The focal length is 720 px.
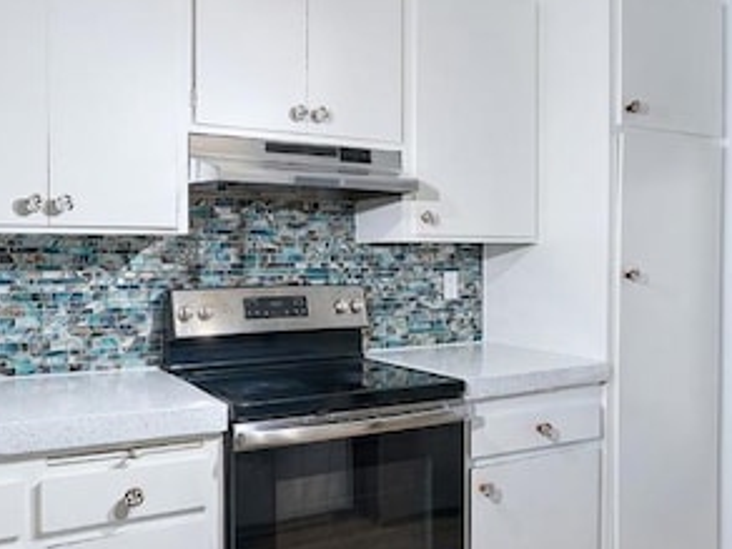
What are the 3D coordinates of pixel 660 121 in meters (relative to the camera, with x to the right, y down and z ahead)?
(1.05, -0.55, 2.69)

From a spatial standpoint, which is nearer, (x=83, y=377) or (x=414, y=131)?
(x=83, y=377)

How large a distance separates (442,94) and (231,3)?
81 cm

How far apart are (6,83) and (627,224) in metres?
2.03

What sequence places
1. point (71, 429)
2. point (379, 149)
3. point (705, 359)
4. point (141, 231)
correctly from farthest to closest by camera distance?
point (705, 359) → point (379, 149) → point (141, 231) → point (71, 429)

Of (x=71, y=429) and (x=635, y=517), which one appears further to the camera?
(x=635, y=517)

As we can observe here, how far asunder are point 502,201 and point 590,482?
1.02m

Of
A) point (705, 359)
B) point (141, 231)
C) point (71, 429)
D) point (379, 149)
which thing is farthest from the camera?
point (705, 359)

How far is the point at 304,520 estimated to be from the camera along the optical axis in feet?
6.21

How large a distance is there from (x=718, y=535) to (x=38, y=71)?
2.91 metres

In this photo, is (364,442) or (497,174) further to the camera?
(497,174)

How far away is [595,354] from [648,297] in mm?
299

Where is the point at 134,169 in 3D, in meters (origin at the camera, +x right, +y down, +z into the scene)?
(-0.64, -0.29, 1.94)

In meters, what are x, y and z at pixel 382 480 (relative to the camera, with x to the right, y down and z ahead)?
(0.04, 0.57, 2.03)

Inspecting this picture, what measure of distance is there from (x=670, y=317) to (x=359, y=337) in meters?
1.15

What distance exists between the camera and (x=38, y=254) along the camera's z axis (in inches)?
81.7

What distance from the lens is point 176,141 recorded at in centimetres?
200

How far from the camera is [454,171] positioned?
101 inches

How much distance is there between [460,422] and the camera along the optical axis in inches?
85.5

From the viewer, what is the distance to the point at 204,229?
2356mm

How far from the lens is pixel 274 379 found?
215 cm

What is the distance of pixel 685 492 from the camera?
9.16ft

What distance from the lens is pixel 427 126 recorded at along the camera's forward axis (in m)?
2.50
